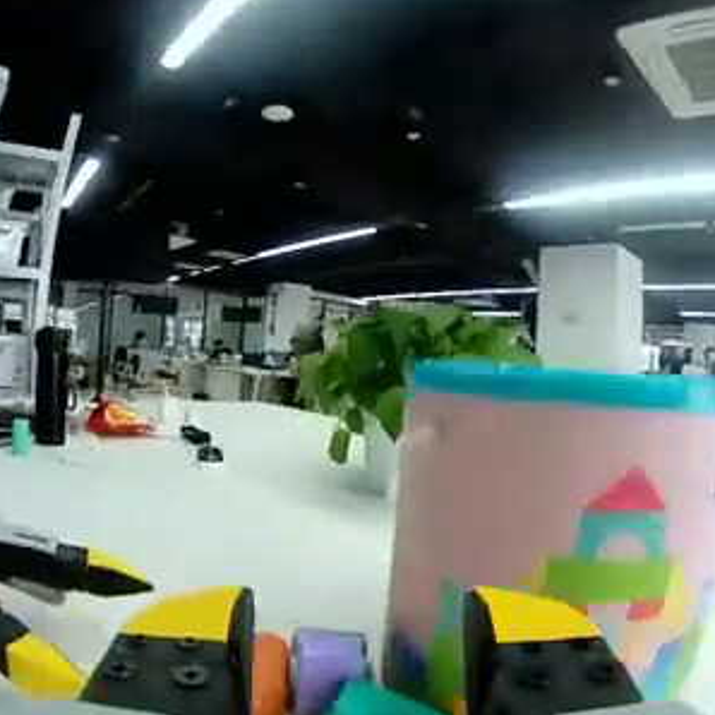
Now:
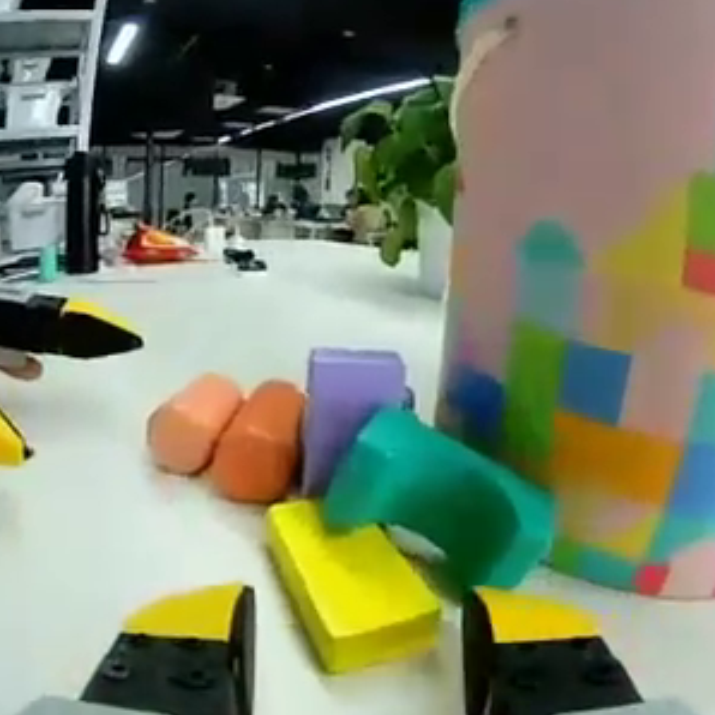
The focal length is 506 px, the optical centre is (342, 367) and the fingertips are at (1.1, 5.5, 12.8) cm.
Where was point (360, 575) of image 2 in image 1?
out of view
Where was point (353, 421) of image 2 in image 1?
[329, 682]
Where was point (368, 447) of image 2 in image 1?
[341, 706]
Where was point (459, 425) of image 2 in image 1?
[398, 678]
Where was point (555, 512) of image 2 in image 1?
out of view
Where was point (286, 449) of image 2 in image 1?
[281, 691]
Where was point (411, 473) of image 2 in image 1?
out of view
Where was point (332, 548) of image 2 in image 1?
out of view
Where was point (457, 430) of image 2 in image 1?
[397, 683]
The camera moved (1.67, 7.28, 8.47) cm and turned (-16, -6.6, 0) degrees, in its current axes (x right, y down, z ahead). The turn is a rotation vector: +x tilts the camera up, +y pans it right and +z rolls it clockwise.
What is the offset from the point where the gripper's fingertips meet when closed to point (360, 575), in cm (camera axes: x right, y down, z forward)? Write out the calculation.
In image 1: out of view, so can't triangulate
Depth by eye ~ 12.4 cm
Right of the camera ~ 0.5 cm
Down from the camera ~ 5.5 cm
Offset = (right, down, depth) - fingertips = (0.5, 5.5, 12.4) - (1.1, 5.5, 12.8) = (-0.6, 0.0, -0.4) cm
Between the fingers? yes
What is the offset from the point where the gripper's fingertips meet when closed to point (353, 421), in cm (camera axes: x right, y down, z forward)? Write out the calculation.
In image 1: (329, 682)
Lens distortion: too large to triangulate
Depth by eye ~ 15.9 cm
Right of the camera = (x - centre x) * depth / focal length = (353 - 342) * 15.9 / 506 = 0.3 cm
Down from the camera = (y - centre y) * depth / focal length = (421 - 367) * 15.9 / 506 = 1.7 cm
Offset = (right, down, depth) - fingertips = (0.3, 1.7, 15.9) - (1.1, 5.5, 12.8) = (-0.8, -3.8, 3.1) cm
Between the fingers? no
